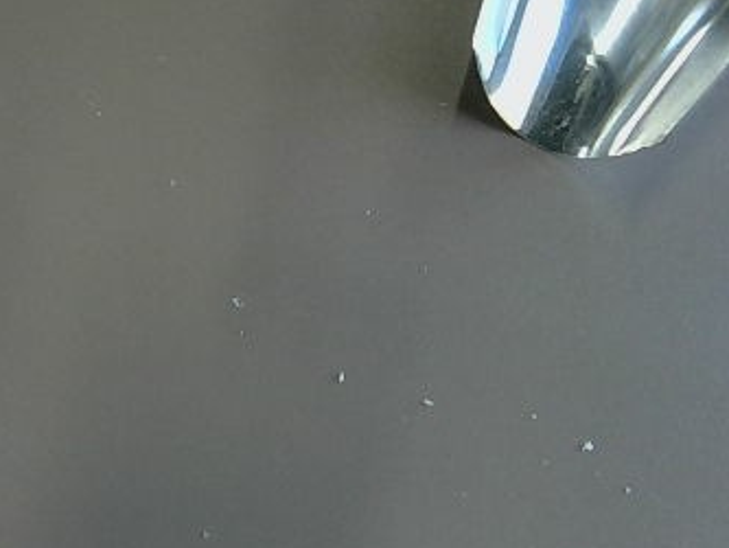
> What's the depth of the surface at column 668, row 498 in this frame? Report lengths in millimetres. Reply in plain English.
About 326 mm from the camera.
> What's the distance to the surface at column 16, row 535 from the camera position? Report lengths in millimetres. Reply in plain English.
I'd say 327 mm.
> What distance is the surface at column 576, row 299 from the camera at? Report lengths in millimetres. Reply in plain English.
Maybe 332 mm.
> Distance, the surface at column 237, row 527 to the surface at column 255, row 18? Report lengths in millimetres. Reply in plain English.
About 170 mm, straight-line.
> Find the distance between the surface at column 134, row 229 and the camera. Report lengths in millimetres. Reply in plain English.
337 mm, roughly.
